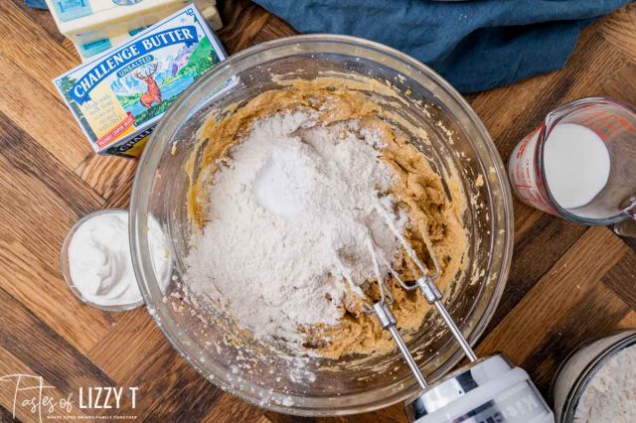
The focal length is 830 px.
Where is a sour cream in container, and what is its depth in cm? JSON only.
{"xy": [108, 260], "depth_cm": 64.9}
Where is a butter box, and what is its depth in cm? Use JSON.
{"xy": [138, 80], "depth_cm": 62.2}
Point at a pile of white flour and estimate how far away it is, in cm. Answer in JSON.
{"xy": [293, 223], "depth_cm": 59.1}
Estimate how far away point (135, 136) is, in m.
0.62
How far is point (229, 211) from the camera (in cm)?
60.6
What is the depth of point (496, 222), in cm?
58.5
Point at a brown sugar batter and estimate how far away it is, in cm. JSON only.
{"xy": [404, 190], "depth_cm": 61.6}
